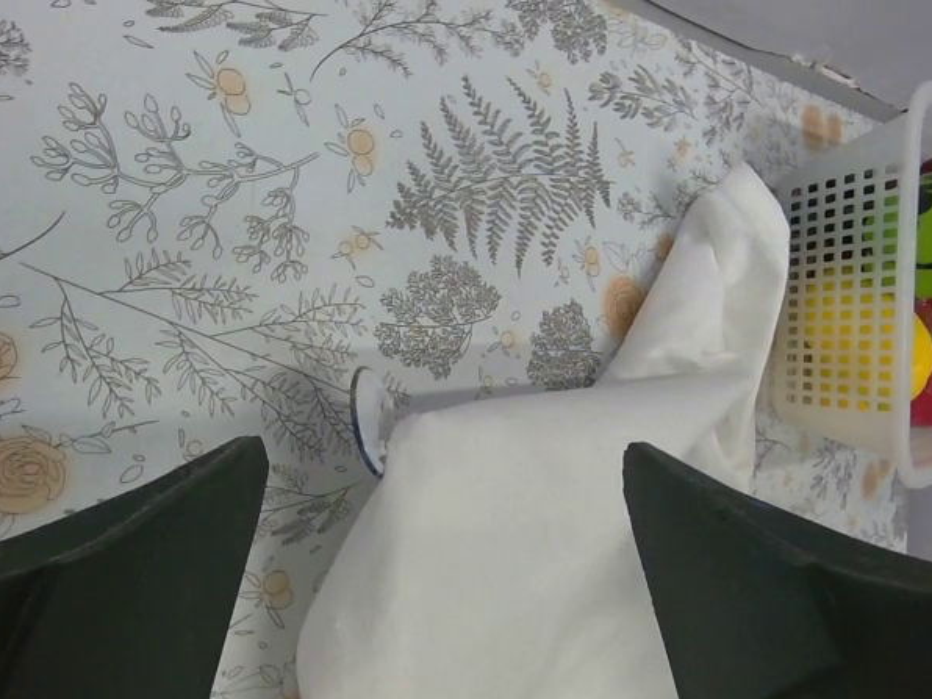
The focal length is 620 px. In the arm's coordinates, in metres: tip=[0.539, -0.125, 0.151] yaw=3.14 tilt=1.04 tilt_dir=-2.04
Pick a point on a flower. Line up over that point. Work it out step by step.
Flower: at (16, 476)
Where the gripper would land: (258, 425)
Error right in the image: about -0.081 m
Error up in the image: about -0.014 m
Image right, in the arm's axes = (cos(yaw), sin(yaw)) = (cos(3.14), sin(3.14)) = (-1.000, 0.002)
Image up, in the arm's axes = (-sin(yaw), cos(yaw)) = (-0.002, -1.000)
Move = error right * image right + error up * image up = -0.081 * (-1.000, 0.002) + (-0.014) * (-0.002, -1.000) = (0.081, 0.014) m
Goal = tip + move = (0.539, -0.125) + (0.081, 0.014) = (0.620, -0.111) m
Length of the move = sqrt(0.081^2 + 0.014^2) = 0.082 m
Lined up before moving (within 0.02 m)? 0.082 >= 0.02, so no
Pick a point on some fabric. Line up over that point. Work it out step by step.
Fabric: at (482, 618)
Where the gripper would land: (258, 425)
Error right in the image: about 0.071 m
Error up in the image: about -0.077 m
Image right, in the arm's axes = (cos(yaw), sin(yaw)) = (cos(3.14), sin(3.14)) = (-1.000, 0.002)
Image up, in the arm's axes = (-sin(yaw), cos(yaw)) = (-0.002, -1.000)
Move = error right * image right + error up * image up = 0.071 * (-1.000, 0.002) + (-0.077) * (-0.002, -1.000) = (-0.071, 0.077) m
Goal = tip + move = (0.539, -0.125) + (-0.071, 0.077) = (0.468, -0.048) m
Length of the move = sqrt((-0.071)^2 + 0.077^2) = 0.105 m
Lined up before moving (within 0.02 m)? 0.105 >= 0.02, so no
